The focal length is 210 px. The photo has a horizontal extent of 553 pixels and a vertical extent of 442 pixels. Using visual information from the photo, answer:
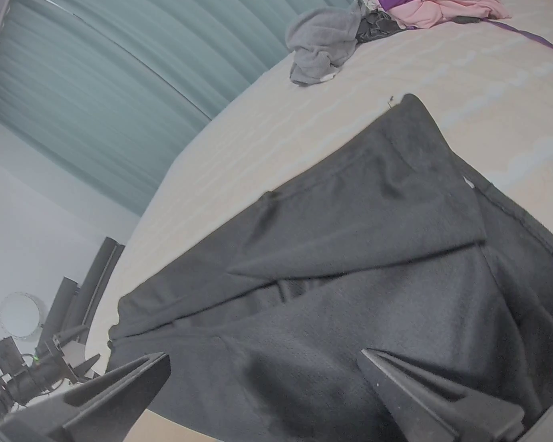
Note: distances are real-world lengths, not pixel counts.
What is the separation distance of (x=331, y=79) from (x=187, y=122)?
158.9 cm

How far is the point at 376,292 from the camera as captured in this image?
93 millimetres

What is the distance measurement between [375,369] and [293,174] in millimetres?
200

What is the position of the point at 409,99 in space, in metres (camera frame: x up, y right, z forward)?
(0.105, 0.111, 0.148)

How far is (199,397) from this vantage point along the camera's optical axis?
121 mm

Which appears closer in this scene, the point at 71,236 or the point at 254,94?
the point at 254,94

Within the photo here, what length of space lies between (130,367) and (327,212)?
0.144 m

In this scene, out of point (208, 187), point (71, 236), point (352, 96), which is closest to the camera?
point (352, 96)

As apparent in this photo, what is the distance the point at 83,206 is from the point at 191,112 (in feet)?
5.422

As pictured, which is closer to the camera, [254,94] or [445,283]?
[445,283]

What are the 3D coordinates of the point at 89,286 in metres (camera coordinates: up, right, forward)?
(-0.611, -1.933, 1.573)

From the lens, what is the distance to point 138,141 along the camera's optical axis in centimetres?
164.3

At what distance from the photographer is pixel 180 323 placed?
0.644ft

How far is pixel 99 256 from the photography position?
1.779 meters

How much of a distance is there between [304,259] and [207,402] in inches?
5.20

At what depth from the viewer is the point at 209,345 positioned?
0.142 meters

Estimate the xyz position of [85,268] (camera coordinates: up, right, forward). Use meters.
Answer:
(-0.446, -2.090, 1.678)

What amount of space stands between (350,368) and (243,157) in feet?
1.182

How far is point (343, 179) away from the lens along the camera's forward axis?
157 millimetres

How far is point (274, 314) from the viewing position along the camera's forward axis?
0.121 meters

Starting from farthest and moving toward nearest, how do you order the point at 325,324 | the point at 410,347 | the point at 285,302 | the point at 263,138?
the point at 263,138 > the point at 285,302 > the point at 325,324 > the point at 410,347

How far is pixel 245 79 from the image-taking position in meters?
1.369

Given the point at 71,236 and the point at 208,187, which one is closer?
the point at 208,187
